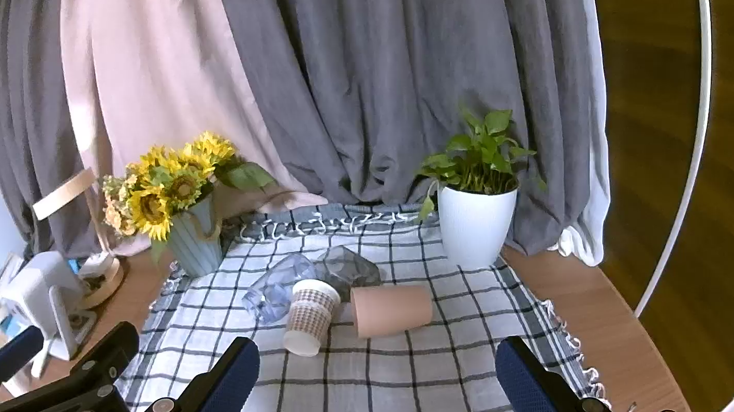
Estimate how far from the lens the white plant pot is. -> 49.6 cm
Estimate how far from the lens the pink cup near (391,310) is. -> 41.6 cm
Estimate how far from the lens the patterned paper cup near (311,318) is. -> 41.0 cm
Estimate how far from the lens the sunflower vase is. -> 54.1 cm
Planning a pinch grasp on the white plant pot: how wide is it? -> 11.9 cm
